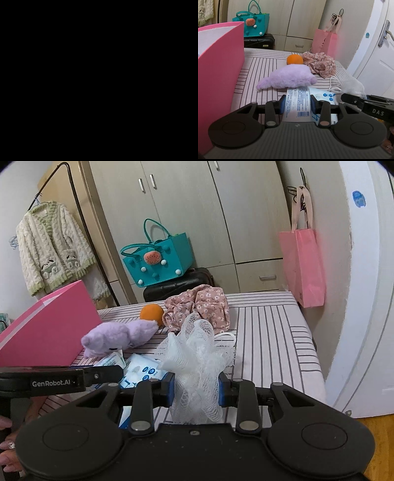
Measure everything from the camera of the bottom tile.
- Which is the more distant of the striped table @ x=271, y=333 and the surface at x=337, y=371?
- It's the surface at x=337, y=371.
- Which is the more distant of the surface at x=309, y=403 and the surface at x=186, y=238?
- It's the surface at x=186, y=238.
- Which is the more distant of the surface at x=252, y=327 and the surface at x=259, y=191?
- It's the surface at x=259, y=191.
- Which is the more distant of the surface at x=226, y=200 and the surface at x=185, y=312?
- It's the surface at x=226, y=200.
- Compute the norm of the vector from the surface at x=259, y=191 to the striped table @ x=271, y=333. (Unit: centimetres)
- About 88.7 centimetres.
